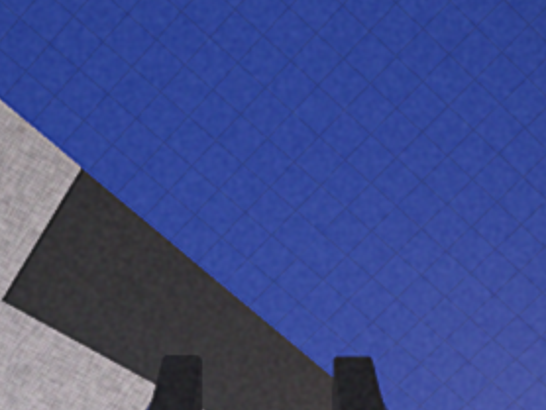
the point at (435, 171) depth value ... 0.319 m
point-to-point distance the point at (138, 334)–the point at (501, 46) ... 0.212 m
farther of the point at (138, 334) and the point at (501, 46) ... the point at (138, 334)
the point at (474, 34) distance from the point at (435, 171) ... 0.063 m
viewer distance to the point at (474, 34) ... 0.298 m
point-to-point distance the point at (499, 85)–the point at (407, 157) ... 0.051 m
